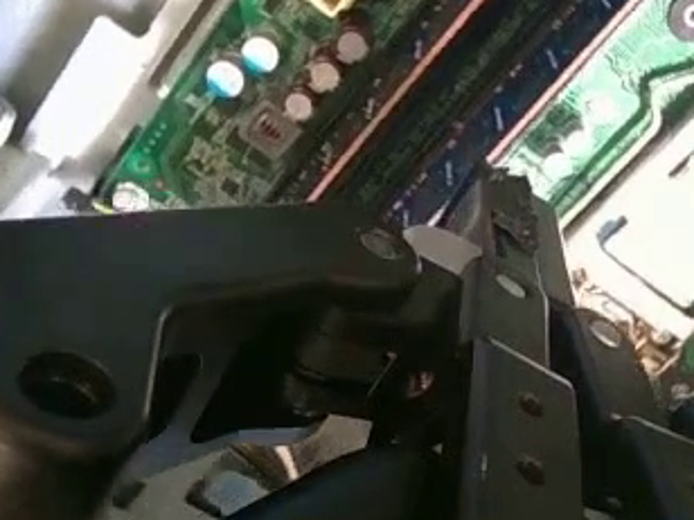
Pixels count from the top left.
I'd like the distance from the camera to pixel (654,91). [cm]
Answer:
19.9 centimetres.
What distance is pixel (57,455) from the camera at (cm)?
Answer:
6.8 centimetres.
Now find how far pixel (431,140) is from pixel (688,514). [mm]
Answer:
133 millimetres.
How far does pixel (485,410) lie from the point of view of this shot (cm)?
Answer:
8.6 centimetres.
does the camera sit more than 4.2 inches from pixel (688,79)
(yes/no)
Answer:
Yes.
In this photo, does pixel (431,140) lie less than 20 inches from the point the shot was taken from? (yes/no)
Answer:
Yes.
